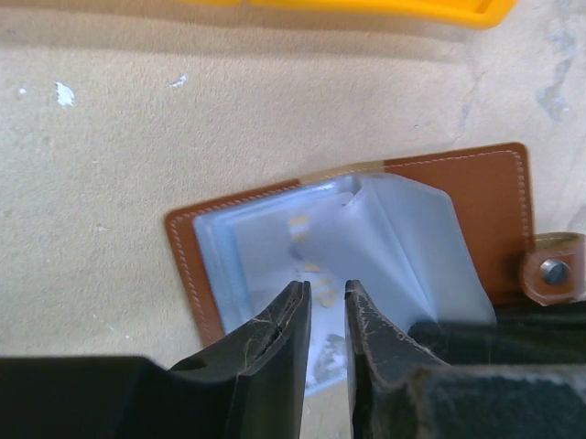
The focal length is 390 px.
For the yellow bin at (x=485, y=17), what's the left/right correction for the gripper?
[1] 0.069 m to the right
[2] 0.069 m to the left
Answer: 1
0.06 m forward along the gripper axis — would that still leave it short of the yellow bin at (x=485, y=17)?
[1] Yes
[2] No
Answer: 1
